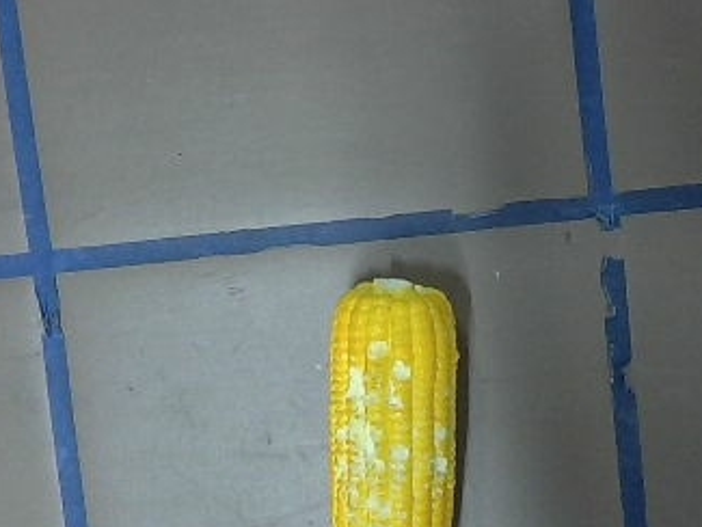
Query: What depth would a depth sensor at the camera report for the spot at (322, 111) (cm)?
Result: 41.6
Query: For this image, determine the depth of the spot at (227, 249). [cm]
Result: 42.8
Query: What's the distance from my viewpoint to the spot at (653, 463) (cm)?
Result: 42.1
